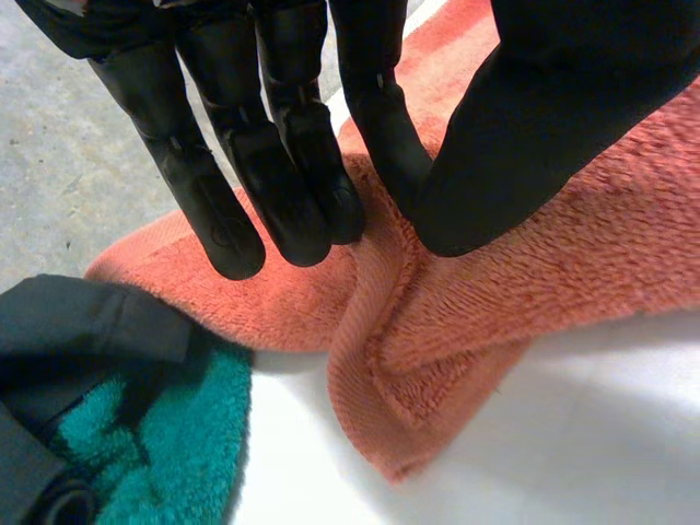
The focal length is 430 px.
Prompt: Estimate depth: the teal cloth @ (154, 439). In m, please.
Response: approximately 0.189 m

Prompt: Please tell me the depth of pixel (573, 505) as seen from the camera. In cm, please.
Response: approximately 9.0 cm

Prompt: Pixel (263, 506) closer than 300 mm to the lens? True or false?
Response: true

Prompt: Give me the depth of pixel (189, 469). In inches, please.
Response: approximately 6.1 in

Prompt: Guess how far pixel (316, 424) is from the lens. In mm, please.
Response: approximately 154 mm

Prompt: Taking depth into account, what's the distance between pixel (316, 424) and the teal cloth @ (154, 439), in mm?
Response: approximately 85 mm

